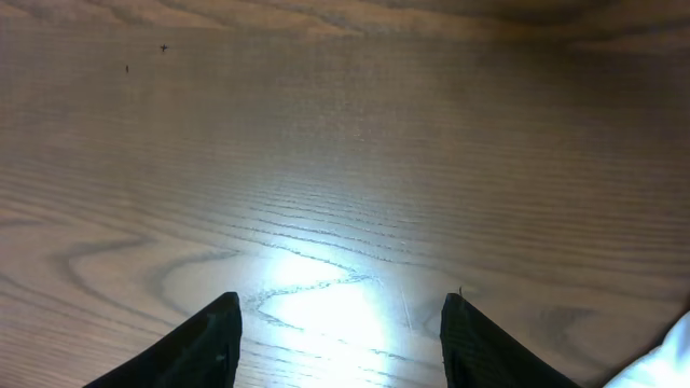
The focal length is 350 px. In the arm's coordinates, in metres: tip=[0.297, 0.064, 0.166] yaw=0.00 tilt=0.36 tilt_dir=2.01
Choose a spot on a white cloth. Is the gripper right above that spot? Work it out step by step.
White cloth: at (660, 371)
Spot straight below the gripper: (378, 213)
Offset right in the picture: about 0.199 m
Offset up in the picture: about -0.104 m
Picture right, in the arm's axes = (cos(yaw), sin(yaw)) = (cos(0.00), sin(0.00)) = (1.000, 0.000)
Picture up, in the arm's axes = (-sin(yaw), cos(yaw)) = (0.000, 1.000)
Move = offset right * picture right + offset up * picture up = 0.199 * (1.000, 0.000) + (-0.104) * (0.000, 1.000) = (0.199, -0.104) m
New position = tip + move = (0.297, 0.064) + (0.199, -0.104) = (0.496, -0.040) m
Length of the move = sqrt(0.199^2 + (-0.104)^2) = 0.225 m
Lined up (within 0.02 m)? 0.225 >= 0.02, so no
